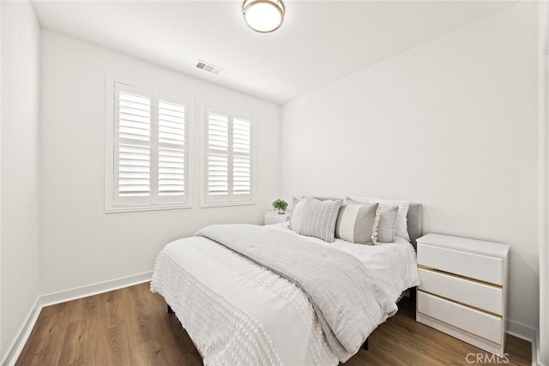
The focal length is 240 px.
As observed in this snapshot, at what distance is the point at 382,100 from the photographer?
2.83 metres

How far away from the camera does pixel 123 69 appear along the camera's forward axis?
9.05 feet

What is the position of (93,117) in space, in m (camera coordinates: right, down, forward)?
(-1.96, -0.71, 2.58)

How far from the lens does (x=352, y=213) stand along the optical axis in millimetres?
2314

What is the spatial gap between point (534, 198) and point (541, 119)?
69 cm

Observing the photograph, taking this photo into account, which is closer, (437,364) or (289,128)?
(437,364)

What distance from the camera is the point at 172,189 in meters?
3.11

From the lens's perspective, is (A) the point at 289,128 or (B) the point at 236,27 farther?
(A) the point at 289,128

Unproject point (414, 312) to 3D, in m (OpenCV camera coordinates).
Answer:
(1.30, 1.20, 2.21)

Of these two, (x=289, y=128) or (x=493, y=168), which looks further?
(x=289, y=128)

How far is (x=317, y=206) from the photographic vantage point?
2.57 m

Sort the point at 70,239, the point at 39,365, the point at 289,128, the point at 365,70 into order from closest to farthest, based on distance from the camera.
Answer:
the point at 39,365
the point at 70,239
the point at 365,70
the point at 289,128

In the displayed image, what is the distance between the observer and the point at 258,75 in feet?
10.6

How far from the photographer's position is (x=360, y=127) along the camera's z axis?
305 cm

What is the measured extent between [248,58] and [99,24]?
4.75 ft

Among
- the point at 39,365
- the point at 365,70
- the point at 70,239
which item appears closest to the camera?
the point at 39,365

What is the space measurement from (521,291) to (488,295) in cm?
48

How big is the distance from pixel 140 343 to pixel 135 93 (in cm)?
258

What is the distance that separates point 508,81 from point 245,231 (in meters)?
2.57

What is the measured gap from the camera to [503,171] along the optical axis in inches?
78.1

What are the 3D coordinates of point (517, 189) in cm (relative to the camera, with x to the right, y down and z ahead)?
(197, 6, 192)

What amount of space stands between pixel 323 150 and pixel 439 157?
1511mm

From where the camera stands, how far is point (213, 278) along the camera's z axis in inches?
59.5
